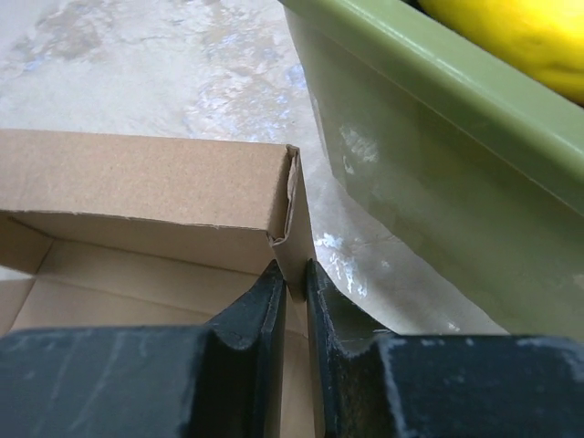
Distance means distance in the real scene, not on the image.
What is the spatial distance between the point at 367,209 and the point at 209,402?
0.619ft

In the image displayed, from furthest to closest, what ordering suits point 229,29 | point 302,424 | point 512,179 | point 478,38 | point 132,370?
1. point 229,29
2. point 302,424
3. point 478,38
4. point 512,179
5. point 132,370

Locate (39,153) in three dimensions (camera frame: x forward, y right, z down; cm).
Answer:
(11.7, -8.6, -2.3)

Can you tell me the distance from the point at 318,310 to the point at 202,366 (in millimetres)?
63

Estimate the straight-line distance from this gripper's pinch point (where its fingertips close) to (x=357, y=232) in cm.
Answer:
8.8

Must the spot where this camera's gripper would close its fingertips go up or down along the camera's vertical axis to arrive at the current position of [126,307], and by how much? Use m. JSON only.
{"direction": "down", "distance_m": 0.031}

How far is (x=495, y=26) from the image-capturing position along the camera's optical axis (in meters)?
0.14

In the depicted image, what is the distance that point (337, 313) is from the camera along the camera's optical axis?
0.289 ft

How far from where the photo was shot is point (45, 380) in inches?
1.22

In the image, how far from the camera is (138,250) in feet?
0.69

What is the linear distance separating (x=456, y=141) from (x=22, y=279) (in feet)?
0.84

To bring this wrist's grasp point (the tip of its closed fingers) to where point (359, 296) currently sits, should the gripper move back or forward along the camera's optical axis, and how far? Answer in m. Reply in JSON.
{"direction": "forward", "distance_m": 0.065}

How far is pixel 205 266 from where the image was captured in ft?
0.69

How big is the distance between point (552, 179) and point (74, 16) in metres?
0.43

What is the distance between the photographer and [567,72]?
0.448 feet

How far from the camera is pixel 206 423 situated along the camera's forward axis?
3.2 cm

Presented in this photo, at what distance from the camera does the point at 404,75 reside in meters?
0.07

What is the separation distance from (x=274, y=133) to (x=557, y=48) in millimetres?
173

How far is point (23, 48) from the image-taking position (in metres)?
0.33

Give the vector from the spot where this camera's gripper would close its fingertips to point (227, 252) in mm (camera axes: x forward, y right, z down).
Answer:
(37, -36, -4)

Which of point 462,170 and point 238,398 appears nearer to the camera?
point 238,398

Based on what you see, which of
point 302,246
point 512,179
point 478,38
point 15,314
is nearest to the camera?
point 512,179

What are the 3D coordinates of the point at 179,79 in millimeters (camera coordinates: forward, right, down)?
(293, -99, -119)

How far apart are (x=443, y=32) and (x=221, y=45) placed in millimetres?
279

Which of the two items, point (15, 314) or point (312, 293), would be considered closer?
point (312, 293)

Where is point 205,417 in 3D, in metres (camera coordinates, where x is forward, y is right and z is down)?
(0.031, -0.008, 0.017)

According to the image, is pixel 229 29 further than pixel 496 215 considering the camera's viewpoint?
Yes
